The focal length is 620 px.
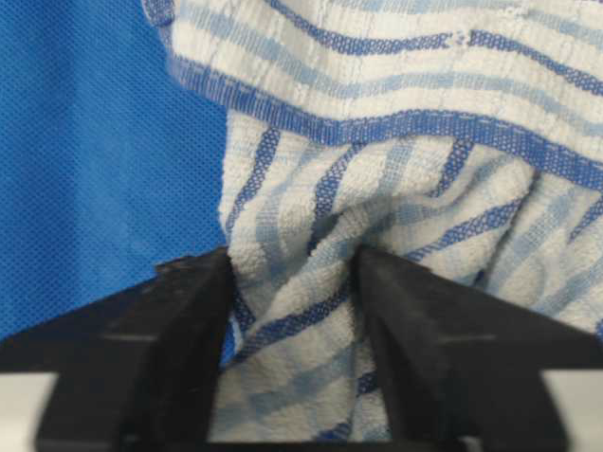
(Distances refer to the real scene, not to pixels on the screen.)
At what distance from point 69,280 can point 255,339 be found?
0.06 metres

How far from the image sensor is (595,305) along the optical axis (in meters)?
0.16

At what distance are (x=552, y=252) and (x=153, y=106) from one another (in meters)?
0.12

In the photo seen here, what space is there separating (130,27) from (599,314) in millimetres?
152

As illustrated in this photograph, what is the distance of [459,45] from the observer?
0.502 ft

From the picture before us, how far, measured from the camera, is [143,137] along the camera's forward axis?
0.567 ft

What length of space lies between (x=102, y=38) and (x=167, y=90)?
0.081ft

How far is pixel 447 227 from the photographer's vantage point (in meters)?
0.16

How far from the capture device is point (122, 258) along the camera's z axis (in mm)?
169

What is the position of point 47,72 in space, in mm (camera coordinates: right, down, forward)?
(-72, -44, 176)

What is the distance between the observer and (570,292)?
0.541 ft

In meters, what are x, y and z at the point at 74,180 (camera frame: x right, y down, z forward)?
(-0.063, -0.013, 0.172)

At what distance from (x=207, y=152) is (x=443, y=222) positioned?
67 mm

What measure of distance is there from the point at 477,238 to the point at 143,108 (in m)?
0.10

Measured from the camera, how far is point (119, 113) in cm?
17.4

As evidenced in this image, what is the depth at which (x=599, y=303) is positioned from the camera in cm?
16.4

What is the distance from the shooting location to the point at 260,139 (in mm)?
162

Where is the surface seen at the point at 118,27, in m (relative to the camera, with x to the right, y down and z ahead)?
(-0.052, -0.057, 0.177)
